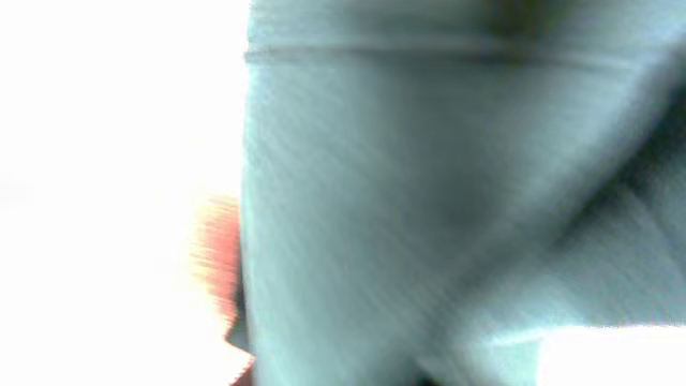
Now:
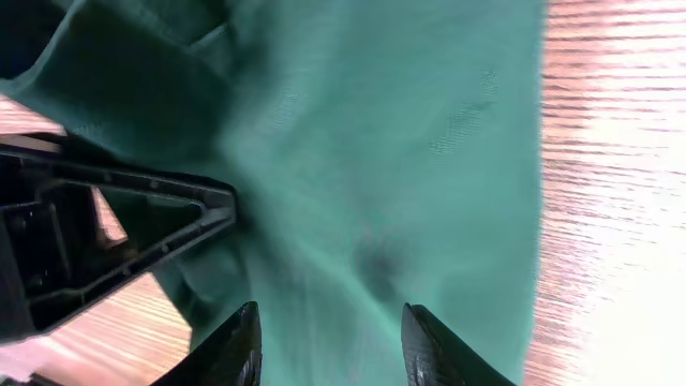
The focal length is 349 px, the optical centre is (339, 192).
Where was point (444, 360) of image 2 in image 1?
on the gripper
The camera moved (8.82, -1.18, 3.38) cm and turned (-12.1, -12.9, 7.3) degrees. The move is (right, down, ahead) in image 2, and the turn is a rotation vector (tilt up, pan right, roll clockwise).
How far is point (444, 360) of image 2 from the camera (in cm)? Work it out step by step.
In image 1: it moves with the camera, so can't triangulate
Depth ≈ 6.3 cm
